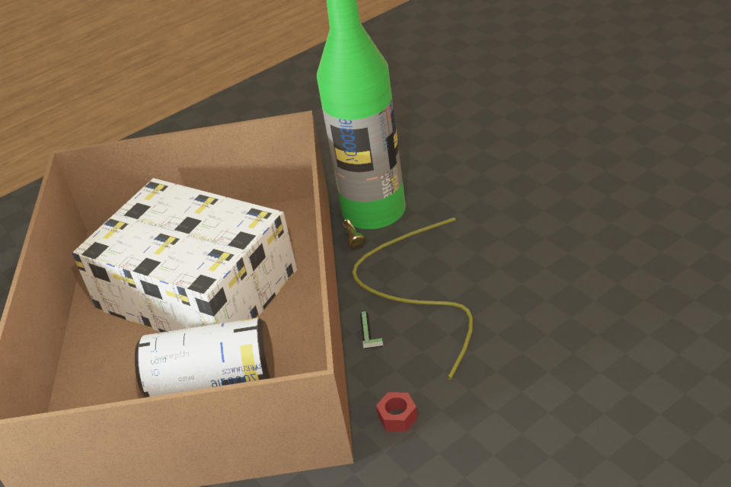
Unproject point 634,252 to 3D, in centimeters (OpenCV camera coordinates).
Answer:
(28.5, 0.9, 99.5)

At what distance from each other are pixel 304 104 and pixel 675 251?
555mm

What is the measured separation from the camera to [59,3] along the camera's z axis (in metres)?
3.536

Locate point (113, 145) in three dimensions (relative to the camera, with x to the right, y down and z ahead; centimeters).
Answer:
(-28.5, -11.1, 106.5)

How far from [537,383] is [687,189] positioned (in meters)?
0.336

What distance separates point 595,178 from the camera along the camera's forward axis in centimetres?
109.8

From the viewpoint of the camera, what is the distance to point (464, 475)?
0.810 m

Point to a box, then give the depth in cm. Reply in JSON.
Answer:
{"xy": [186, 259], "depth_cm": 94.3}

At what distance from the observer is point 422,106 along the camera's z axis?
1262 millimetres

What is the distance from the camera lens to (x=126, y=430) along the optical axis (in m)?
0.780

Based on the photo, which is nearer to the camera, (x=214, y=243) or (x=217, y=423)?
(x=217, y=423)

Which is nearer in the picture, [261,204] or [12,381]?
[12,381]

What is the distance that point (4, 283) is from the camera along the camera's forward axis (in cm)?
108.9

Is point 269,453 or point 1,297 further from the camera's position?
point 1,297

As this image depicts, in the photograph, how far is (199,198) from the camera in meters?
1.019

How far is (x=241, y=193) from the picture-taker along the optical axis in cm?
112.3

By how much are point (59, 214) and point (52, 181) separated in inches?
1.46

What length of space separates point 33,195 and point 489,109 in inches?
23.77
